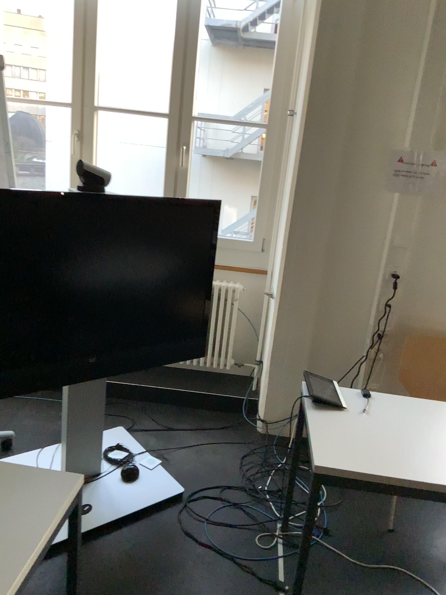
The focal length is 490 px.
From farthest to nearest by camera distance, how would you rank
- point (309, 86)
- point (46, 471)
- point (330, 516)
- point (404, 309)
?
point (404, 309)
point (309, 86)
point (330, 516)
point (46, 471)

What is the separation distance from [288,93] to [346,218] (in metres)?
0.85

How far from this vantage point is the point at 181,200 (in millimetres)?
2369

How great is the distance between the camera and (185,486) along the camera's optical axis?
97.5 inches

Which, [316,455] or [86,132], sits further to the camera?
[86,132]

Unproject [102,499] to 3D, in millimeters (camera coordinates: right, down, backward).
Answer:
(-548, 953, -2252)

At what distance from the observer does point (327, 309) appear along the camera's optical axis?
2.83 meters

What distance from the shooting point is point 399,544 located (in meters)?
2.25

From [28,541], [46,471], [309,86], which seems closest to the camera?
[28,541]

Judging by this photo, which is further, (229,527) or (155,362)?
(155,362)

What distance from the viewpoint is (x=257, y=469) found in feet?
8.73

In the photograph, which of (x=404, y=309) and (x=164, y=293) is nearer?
(x=164, y=293)

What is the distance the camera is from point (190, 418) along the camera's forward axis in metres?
3.10

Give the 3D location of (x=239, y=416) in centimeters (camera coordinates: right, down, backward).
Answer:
(11, 80, -317)

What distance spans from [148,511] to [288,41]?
2.73 metres

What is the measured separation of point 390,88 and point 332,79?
0.30 m

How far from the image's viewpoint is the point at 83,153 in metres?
3.21

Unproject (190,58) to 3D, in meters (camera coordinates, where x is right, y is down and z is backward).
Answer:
(-0.19, -1.42, -3.01)

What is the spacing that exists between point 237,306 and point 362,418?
5.31 ft

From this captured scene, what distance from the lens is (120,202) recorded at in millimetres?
2109

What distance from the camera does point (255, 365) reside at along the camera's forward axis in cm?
347

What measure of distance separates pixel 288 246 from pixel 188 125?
3.48 feet

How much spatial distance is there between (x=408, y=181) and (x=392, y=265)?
450 mm
